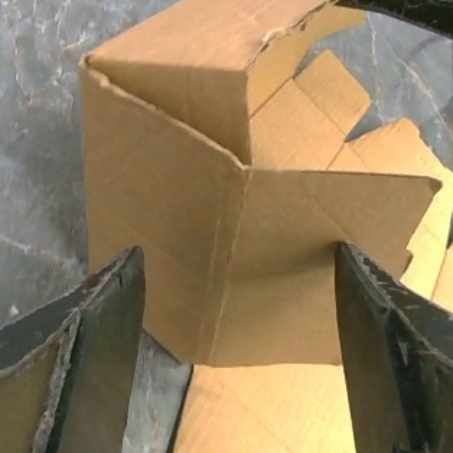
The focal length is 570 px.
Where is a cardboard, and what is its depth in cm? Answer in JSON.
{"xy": [217, 150], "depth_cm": 13.5}
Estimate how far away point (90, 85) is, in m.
0.15
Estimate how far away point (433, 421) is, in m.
0.07
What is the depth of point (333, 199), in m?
0.14
